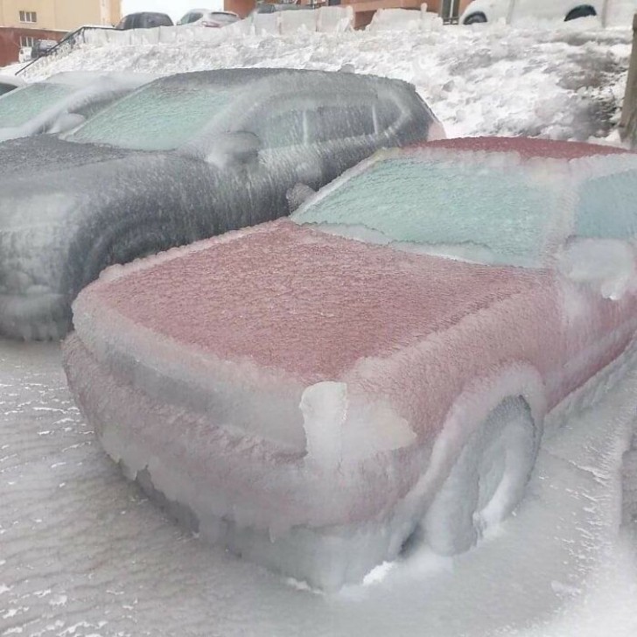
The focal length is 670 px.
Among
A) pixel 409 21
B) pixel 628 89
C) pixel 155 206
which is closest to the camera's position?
pixel 155 206

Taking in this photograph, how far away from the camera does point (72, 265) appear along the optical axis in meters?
3.42

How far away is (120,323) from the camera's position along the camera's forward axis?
212 cm

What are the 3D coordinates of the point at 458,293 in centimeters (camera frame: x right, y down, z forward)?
(47, -8, 224)

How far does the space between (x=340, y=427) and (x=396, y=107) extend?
4156mm

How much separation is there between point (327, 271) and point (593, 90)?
6.80 metres

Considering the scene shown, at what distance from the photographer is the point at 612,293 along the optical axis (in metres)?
2.59

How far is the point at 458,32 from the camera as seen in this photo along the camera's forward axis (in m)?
11.2

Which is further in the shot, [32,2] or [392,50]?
[32,2]

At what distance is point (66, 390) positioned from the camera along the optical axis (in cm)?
320

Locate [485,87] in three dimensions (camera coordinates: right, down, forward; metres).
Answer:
(2.15, -2.98, 8.59)

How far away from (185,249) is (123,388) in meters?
0.79

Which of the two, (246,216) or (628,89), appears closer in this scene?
(246,216)

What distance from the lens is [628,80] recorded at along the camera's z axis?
6957mm

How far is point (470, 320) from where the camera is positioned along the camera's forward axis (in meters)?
2.07

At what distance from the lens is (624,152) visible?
3.28 m

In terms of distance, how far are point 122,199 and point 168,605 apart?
233 centimetres

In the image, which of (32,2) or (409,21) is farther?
(32,2)

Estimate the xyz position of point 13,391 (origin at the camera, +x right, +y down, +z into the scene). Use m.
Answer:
(-1.44, 0.35, 3.15)

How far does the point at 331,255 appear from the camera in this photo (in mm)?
2645

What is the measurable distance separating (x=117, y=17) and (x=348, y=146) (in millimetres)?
44077

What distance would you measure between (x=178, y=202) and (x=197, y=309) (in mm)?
1887

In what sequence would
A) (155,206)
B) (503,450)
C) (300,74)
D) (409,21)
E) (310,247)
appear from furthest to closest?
(409,21)
(300,74)
(155,206)
(310,247)
(503,450)
